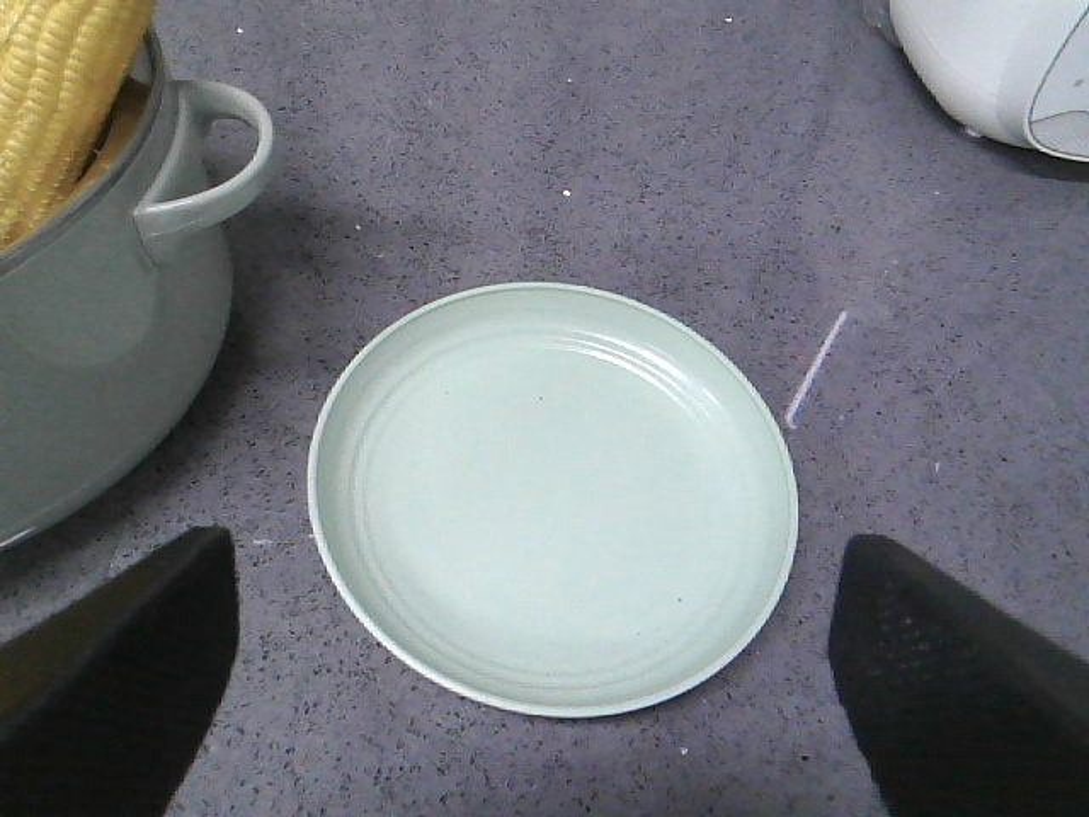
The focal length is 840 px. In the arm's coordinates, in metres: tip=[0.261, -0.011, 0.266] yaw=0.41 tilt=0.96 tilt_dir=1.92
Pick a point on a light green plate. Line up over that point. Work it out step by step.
Light green plate: at (553, 494)
Going straight down, the gripper lands at: (478, 803)
Error right in the picture: about 0.026 m
Error up in the picture: about 0.117 m
Picture right, in the arm's axes = (cos(yaw), sin(yaw)) = (cos(0.41), sin(0.41)) = (0.917, 0.399)
Picture up, in the arm's axes = (-sin(yaw), cos(yaw)) = (-0.399, 0.917)
Move = error right * picture right + error up * picture up = 0.026 * (0.917, 0.399) + 0.117 * (-0.399, 0.917) = (-0.023, 0.118) m
New position = tip + move = (0.261, -0.011) + (-0.023, 0.118) = (0.238, 0.107) m
Length of the move = sqrt((-0.023)^2 + 0.118^2) = 0.120 m
Lined up already (within 0.02 m)? 0.120 >= 0.02, so no
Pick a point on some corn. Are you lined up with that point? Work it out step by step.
Corn: at (65, 50)
Going straight down, the gripper lands at: (478, 803)
Error right in the picture: about -0.146 m
Error up in the picture: about 0.192 m
Picture right, in the arm's axes = (cos(yaw), sin(yaw)) = (cos(0.41), sin(0.41)) = (0.917, 0.399)
Picture up, in the arm's axes = (-sin(yaw), cos(yaw)) = (-0.399, 0.917)
Move = error right * picture right + error up * picture up = -0.146 * (0.917, 0.399) + 0.192 * (-0.399, 0.917) = (-0.210, 0.118) m
New position = tip + move = (0.261, -0.011) + (-0.210, 0.118) = (0.051, 0.107) m
Length of the move = sqrt((-0.210)^2 + 0.118^2) = 0.241 m
Lined up (within 0.02 m)? 0.241 >= 0.02, so no
